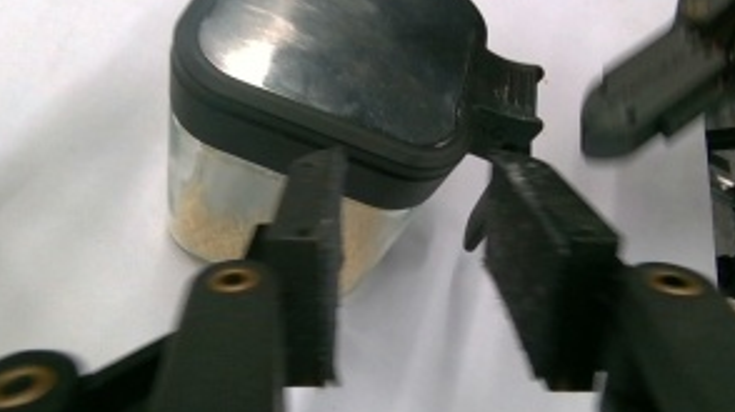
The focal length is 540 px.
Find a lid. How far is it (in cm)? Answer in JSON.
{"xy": [331, 56], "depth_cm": 12.9}
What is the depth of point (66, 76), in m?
0.21
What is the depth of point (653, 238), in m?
0.26
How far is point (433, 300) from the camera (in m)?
0.20
